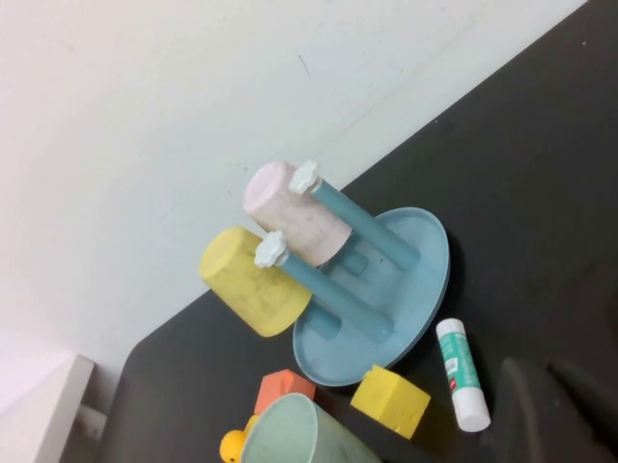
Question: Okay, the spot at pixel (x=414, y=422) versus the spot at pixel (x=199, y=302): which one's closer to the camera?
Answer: the spot at pixel (x=414, y=422)

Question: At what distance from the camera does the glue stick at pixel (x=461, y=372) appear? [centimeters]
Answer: 33.8 centimetres

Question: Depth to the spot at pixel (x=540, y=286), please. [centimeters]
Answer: 34.8 centimetres

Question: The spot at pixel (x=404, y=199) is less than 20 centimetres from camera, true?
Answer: no

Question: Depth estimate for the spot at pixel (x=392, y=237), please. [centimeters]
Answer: 42.4 centimetres

